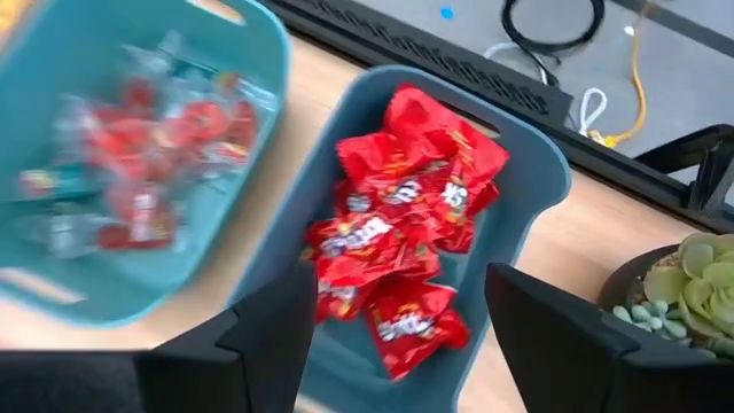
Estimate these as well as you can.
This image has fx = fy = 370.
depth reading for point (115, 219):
9.9 inches
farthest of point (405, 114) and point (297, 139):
Point (297, 139)
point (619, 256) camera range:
11.4 inches
